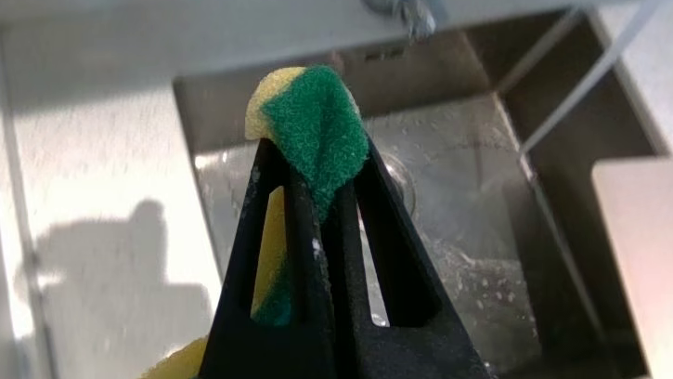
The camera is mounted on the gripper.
1. Is the sponge at (316, 125) nearer the camera than the surface at (370, 64), or is it the reverse?
sponge at (316, 125)
2. Okay, how far behind the surface at (118, 231) does the surface at (164, 4) sit, in centimetres?
8.3
3. Please verify whether the lens is less than 100 centimeters from the surface at (497, 19). Answer yes or no.
yes
